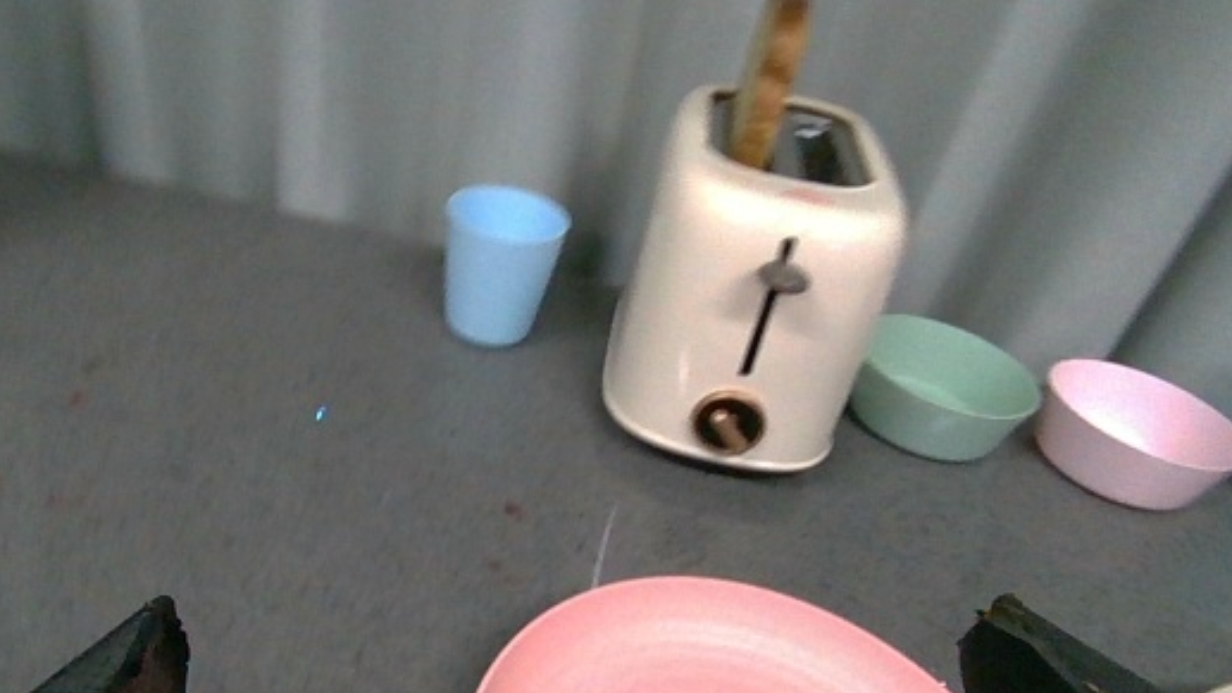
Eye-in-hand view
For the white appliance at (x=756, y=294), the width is 12.7cm.
